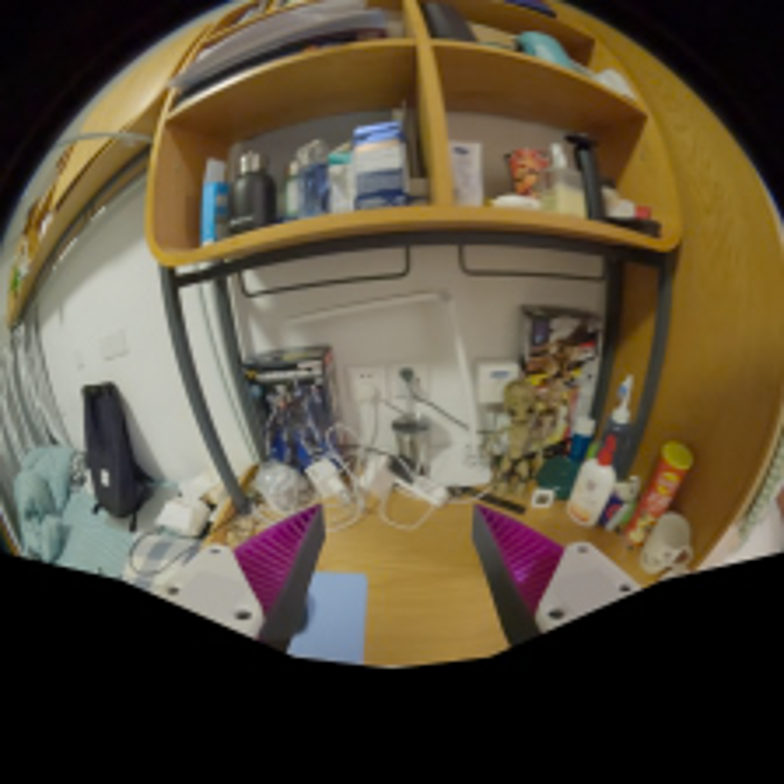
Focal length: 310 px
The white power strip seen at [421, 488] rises 0.041 m from the work surface.
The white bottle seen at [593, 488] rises 0.187 m from the work surface.
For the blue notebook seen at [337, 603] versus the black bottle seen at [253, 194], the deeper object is the blue notebook.
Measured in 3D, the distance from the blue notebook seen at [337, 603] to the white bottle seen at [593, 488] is 0.493 m.
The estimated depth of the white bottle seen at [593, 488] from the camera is 0.450 m.
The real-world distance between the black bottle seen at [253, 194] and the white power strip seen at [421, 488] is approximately 0.610 m.
